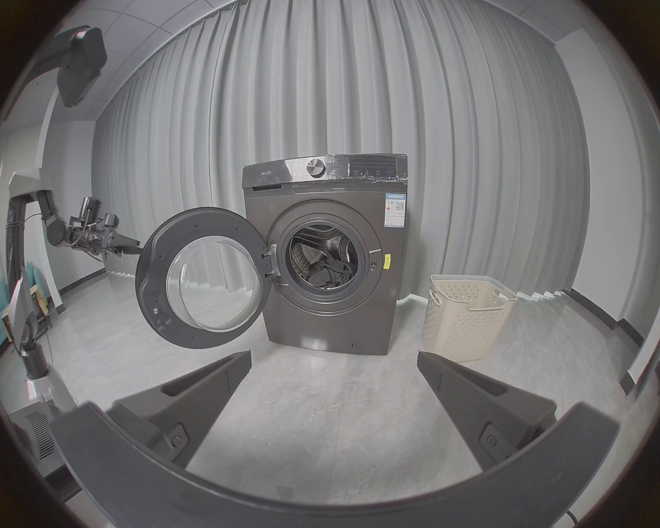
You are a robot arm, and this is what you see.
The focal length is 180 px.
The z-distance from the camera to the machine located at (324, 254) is 92.9 centimeters.
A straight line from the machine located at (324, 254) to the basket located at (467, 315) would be 71.5 centimeters long.
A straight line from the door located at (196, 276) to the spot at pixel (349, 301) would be 152.7 centimeters long.
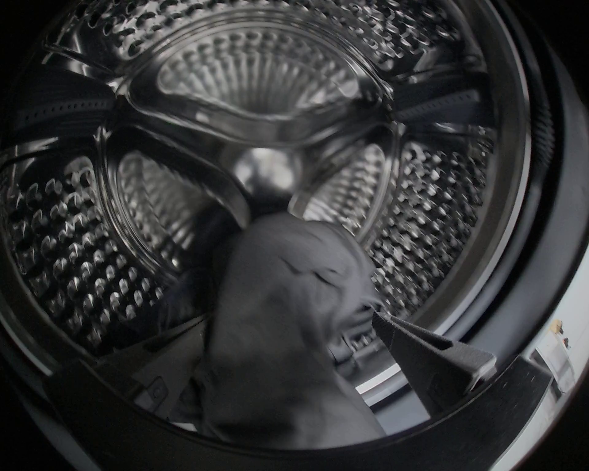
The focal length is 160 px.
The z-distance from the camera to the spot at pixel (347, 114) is 18.4 centimeters.
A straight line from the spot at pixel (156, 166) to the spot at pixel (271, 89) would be 17.1 centimeters long.
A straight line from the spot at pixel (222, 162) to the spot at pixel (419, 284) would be 32.1 centimeters long.
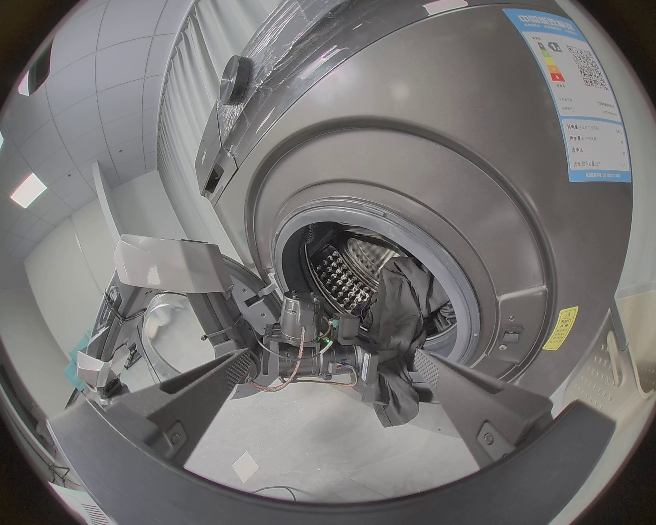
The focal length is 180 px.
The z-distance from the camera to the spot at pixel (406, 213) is 13.3 centimeters.
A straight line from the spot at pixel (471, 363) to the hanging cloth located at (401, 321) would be 16.9 centimeters long.
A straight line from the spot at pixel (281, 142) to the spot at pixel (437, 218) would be 16.0 centimeters long.
